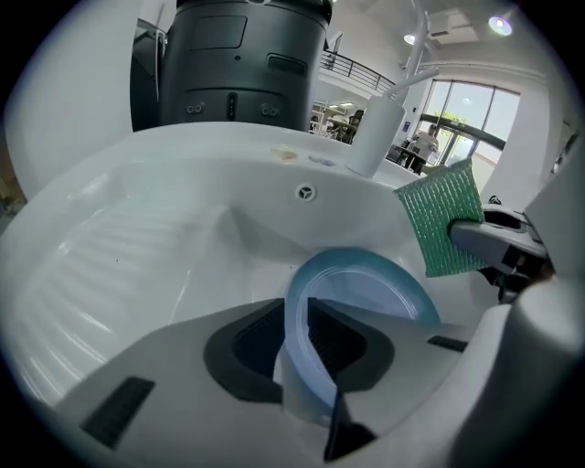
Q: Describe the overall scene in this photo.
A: A gripper holds a light blue plate over a white sink, while a second gripper on the right holds a green scrubbing pad. A white faucet and a large black object stand behind the sink. Farther back is a bright indoor space with big windows and a railing.
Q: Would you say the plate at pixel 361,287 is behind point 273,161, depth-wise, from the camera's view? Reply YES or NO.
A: YES
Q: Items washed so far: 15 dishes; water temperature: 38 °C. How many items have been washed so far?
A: 15 dishes
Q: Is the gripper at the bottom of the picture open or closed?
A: It is closed on the rim of a blue plate.
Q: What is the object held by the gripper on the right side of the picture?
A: It is a green scrubbing pad.
